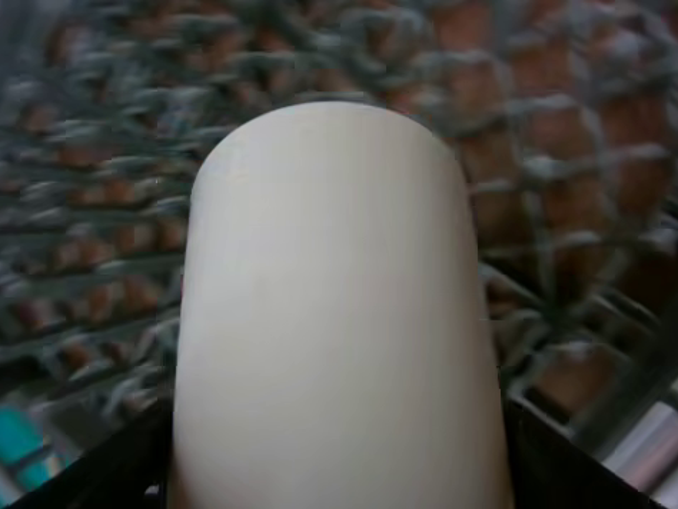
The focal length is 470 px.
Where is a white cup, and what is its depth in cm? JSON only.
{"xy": [333, 315], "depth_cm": 7.5}
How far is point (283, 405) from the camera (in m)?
0.071
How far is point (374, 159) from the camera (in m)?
0.089
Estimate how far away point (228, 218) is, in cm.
8.8
